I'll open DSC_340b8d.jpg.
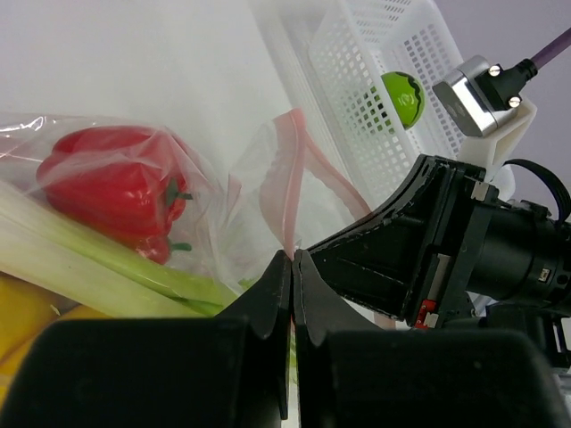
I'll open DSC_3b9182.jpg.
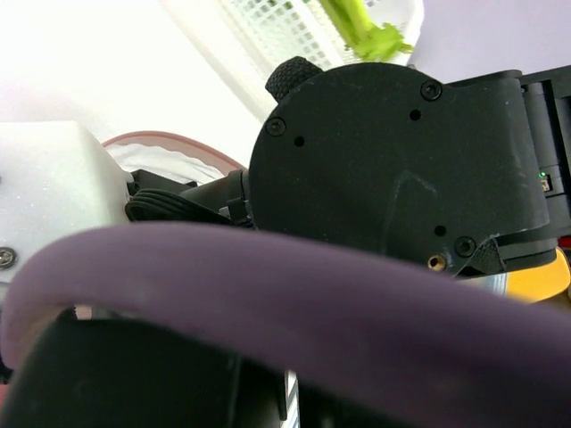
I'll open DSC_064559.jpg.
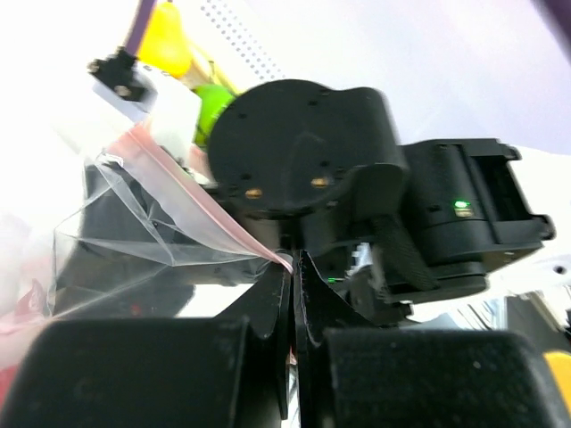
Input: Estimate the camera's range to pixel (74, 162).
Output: 36.0 centimeters
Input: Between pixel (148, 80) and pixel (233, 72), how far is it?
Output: 31.9 centimeters
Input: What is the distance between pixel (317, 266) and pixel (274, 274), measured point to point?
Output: 7.6 centimeters
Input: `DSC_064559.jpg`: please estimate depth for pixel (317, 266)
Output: 18.6 centimeters
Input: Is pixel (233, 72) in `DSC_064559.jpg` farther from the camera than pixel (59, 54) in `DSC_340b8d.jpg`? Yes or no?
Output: yes
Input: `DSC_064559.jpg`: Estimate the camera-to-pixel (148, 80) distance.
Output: 18.7 centimeters
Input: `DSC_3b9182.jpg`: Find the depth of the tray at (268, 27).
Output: 34.8 centimeters
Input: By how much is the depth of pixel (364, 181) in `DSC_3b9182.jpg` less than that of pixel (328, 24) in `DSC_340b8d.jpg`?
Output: 32.7 centimeters
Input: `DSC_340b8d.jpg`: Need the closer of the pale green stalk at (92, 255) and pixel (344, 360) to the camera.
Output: pixel (344, 360)
